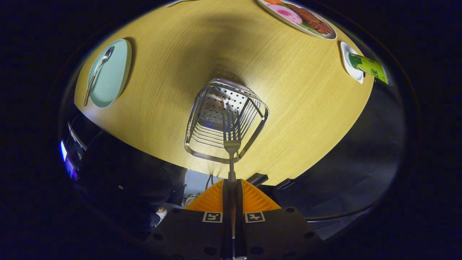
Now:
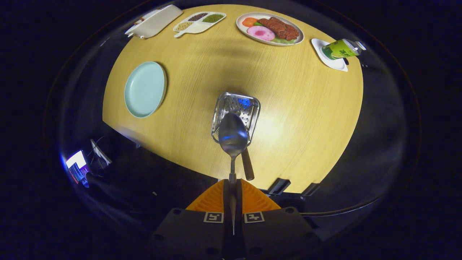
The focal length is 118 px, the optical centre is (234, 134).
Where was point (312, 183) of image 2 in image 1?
[287, 179]
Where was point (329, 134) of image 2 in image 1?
[319, 139]
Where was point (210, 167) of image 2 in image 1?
[183, 157]
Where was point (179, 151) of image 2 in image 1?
[148, 140]
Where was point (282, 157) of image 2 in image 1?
[265, 155]
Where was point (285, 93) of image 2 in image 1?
[292, 88]
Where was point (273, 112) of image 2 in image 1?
[271, 107]
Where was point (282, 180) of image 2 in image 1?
[260, 175]
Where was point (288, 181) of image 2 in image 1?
[265, 176]
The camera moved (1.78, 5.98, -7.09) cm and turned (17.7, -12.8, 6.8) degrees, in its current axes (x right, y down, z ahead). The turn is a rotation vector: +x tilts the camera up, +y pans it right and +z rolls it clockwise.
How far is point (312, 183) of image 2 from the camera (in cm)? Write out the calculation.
Match in image 1: (287, 179)
Lens distortion: too large to triangulate
Depth ~ 33.6 cm
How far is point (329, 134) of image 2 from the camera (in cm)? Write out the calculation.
Match in image 1: (319, 139)
Lens distortion: too large to triangulate
Depth ~ 27.9 cm
